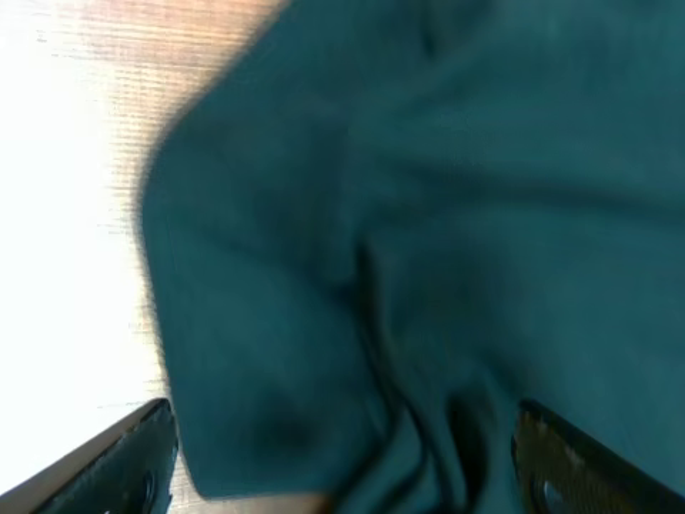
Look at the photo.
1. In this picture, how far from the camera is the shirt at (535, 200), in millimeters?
Approx. 182 mm.
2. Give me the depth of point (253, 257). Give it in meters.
Approx. 0.154 m.
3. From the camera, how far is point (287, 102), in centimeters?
Approx. 15.4 cm.
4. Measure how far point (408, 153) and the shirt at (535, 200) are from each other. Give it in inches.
Approx. 2.2 in.
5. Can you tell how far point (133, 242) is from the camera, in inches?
Approx. 5.6 in.
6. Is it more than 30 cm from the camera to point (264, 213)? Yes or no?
No.
